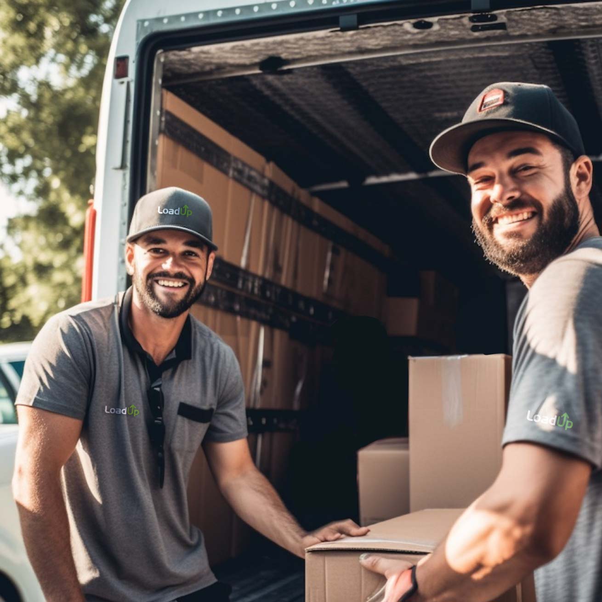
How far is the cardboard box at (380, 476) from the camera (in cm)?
335.2
